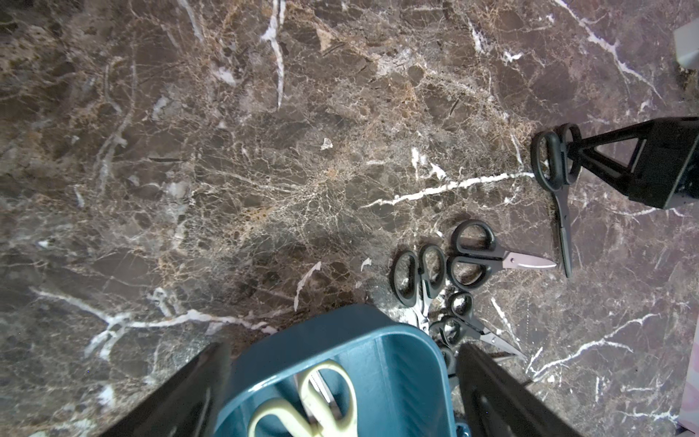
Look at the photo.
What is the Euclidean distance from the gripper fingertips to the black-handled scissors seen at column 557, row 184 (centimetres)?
31.8
